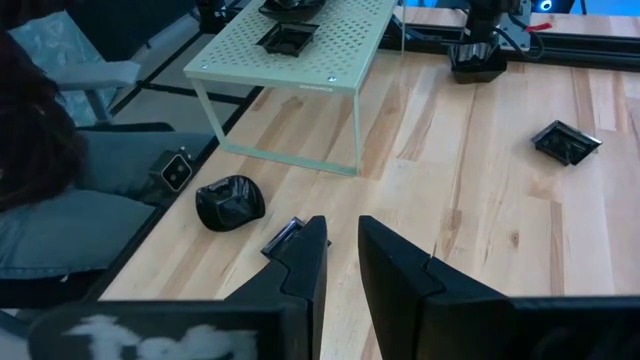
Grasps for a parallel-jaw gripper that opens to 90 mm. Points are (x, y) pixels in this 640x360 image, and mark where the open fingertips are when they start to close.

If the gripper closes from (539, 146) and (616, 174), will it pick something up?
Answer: No

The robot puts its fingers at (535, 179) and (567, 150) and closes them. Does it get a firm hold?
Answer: No

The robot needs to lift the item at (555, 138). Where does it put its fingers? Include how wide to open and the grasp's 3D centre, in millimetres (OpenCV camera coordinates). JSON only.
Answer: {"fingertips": [[525, 142], [601, 152]], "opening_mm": 90, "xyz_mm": [334, -41, 439]}

